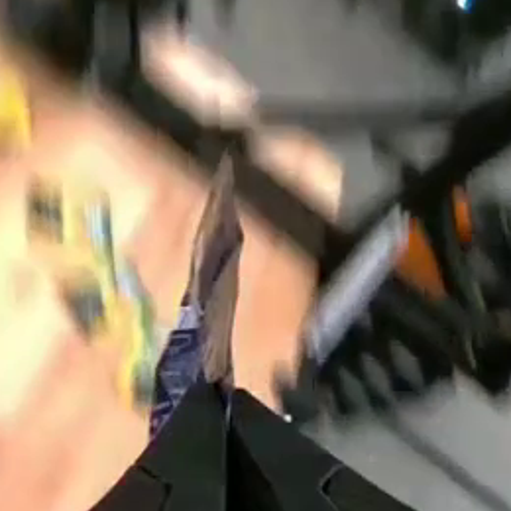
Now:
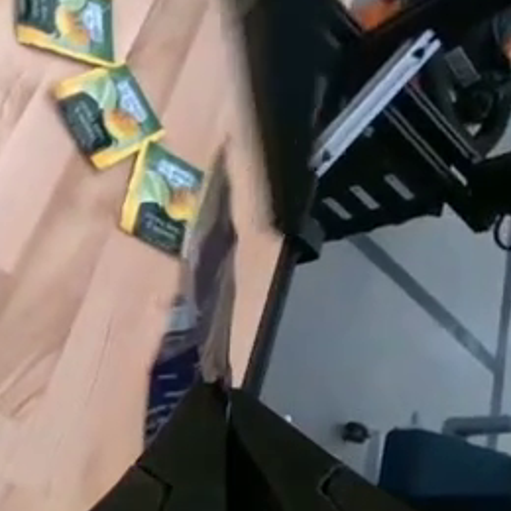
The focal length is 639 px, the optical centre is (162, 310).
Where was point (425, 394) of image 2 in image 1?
out of view
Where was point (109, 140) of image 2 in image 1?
[107, 318]
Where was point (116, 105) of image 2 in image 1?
[115, 289]
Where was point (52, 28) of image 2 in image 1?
[58, 232]
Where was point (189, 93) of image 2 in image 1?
[184, 281]
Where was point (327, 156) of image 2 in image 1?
[322, 332]
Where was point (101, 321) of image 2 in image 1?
[96, 480]
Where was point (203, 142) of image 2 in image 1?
hidden
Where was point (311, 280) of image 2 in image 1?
hidden
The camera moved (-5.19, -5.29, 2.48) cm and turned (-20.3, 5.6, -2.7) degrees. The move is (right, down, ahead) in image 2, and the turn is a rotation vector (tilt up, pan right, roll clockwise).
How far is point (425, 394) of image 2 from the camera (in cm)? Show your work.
Match in image 1: out of view, so can't triangulate
Estimated depth ~ 206.4 cm
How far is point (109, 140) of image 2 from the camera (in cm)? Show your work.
Match in image 1: (107, 318)
Lens distortion: small
Without the rotation = (107, 318) rotated by (20.3, -5.6, 2.7) degrees = (43, 77)
Parallax in x = 43 - 109 = -66 px
Pixels from centre = 43 - 162 = -119 px
Depth = (focal length * move right - pixels from centre * move ahead) / parallax = (639 * (-5.19) - (-119) * 2.48) / (-66) = (-3316.41 - (-295.12)) / (-66) = -3021.29 / (-66) = 45.8 cm
